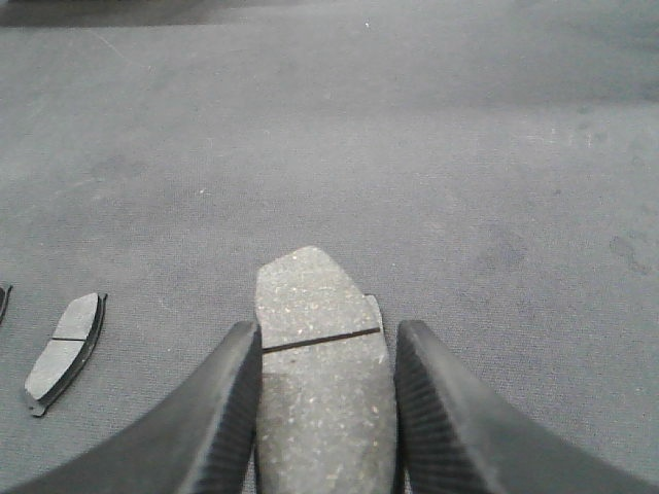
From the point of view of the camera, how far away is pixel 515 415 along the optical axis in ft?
0.268

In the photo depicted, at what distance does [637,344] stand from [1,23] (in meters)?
1.134

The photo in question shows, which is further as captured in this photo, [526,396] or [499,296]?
[499,296]

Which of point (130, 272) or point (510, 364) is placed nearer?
point (510, 364)

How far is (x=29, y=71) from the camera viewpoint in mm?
810

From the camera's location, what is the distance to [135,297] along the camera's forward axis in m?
0.467

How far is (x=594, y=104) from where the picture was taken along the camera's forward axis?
599 millimetres

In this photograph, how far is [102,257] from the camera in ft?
1.665

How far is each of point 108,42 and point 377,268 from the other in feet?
2.170

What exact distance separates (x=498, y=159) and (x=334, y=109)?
21.6cm

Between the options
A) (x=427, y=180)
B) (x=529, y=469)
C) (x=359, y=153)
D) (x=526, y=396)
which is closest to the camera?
(x=529, y=469)

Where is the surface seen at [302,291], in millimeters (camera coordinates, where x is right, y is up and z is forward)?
(-8, -19, 154)

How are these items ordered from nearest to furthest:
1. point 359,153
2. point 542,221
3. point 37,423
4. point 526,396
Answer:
point 526,396, point 37,423, point 542,221, point 359,153

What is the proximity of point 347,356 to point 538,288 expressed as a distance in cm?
34.9

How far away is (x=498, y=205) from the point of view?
502 millimetres

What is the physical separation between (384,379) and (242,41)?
77.5 centimetres

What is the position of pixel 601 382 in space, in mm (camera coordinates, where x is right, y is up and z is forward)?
(198, -110, 370)

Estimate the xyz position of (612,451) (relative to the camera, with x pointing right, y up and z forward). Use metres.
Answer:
(0.188, -0.147, 0.338)

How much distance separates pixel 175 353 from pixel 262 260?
11.3cm

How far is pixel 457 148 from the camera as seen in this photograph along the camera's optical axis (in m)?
0.568

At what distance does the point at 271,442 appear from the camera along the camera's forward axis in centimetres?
10.8

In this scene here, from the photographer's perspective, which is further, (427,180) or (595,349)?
(427,180)

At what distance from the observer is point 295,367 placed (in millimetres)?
124
